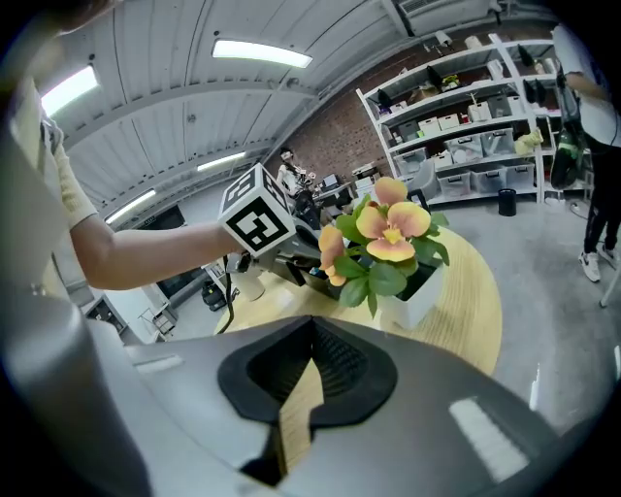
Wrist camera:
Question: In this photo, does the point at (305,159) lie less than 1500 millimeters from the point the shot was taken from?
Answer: no

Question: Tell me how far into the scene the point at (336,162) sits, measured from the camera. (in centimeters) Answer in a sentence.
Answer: The point at (336,162) is at a depth of 298.4 centimeters.

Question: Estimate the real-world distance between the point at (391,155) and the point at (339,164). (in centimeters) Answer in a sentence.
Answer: A straight line from the point at (391,155) to the point at (339,164) would be 125.7 centimeters long.

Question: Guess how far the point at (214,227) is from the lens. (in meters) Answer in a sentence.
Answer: The z-distance from the camera to the point at (214,227) is 0.170 meters.

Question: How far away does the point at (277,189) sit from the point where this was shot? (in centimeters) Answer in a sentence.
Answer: Along the camera's viewing axis, the point at (277,189) is 17.5 centimeters out.

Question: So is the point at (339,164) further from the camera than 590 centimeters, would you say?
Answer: no

